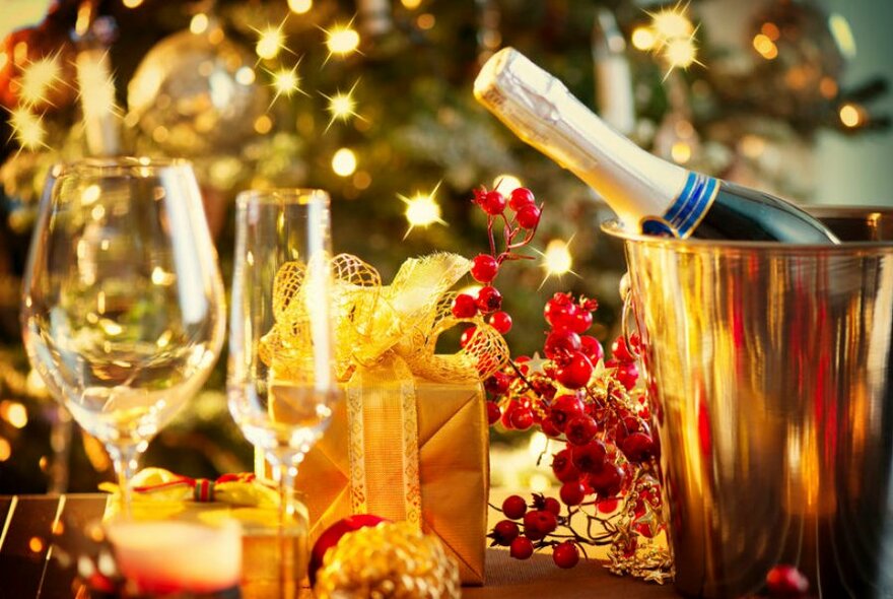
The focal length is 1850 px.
Input: check: width of the small gift box located at column 401, row 409 < 6 centimetres? Reply YES or NO.
Output: NO
Input: Does the gold mesh ribbon located at column 384, row 362 stretch wider than 6 centimetres? Reply YES or NO.
Output: YES
Input: So how far away from us is the champagne bottle located at column 632, row 167 in this picture? Reply in plain English.
Output: 94.5 centimetres.
